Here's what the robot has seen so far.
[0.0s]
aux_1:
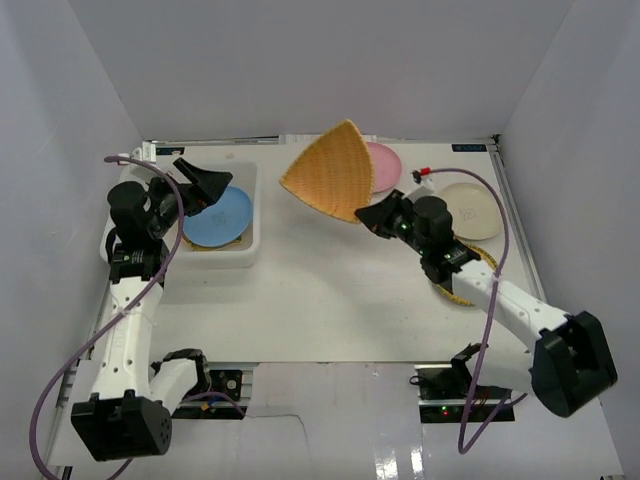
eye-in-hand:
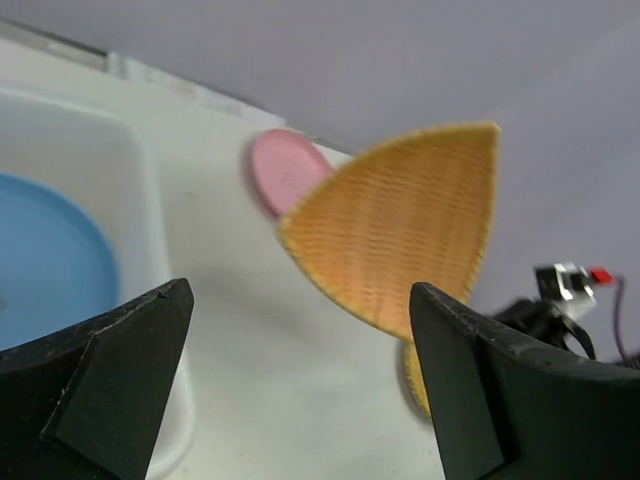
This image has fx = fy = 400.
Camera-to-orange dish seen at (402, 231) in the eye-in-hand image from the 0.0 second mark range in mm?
373 mm
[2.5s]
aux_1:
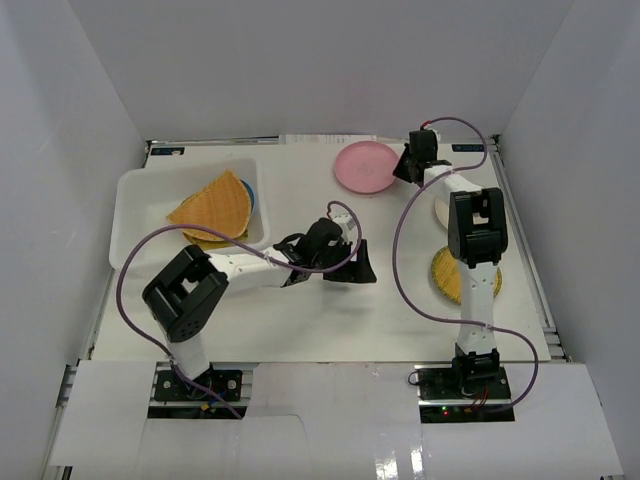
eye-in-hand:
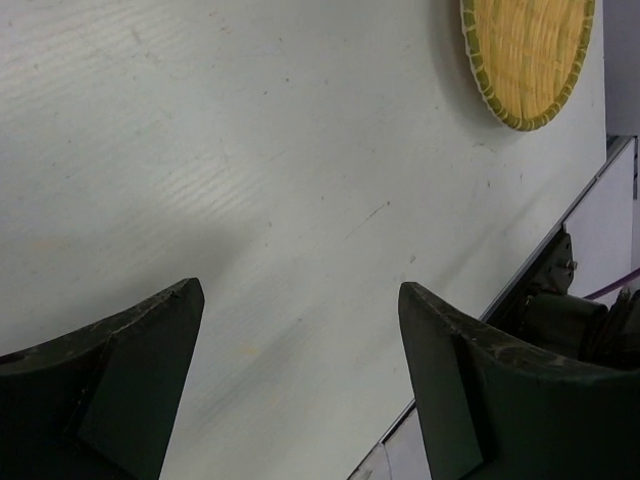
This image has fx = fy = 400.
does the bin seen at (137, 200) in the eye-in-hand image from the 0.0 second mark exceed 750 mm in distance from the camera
no
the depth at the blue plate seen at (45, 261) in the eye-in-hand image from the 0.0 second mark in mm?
346 mm
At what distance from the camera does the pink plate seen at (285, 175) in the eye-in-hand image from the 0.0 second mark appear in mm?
694 mm
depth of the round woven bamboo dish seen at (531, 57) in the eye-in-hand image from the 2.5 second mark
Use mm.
305 mm
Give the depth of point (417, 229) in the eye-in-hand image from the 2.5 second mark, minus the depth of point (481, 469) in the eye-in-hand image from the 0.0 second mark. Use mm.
187 mm
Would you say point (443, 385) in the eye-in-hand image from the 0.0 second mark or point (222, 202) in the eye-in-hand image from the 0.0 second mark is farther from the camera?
point (222, 202) in the eye-in-hand image from the 0.0 second mark
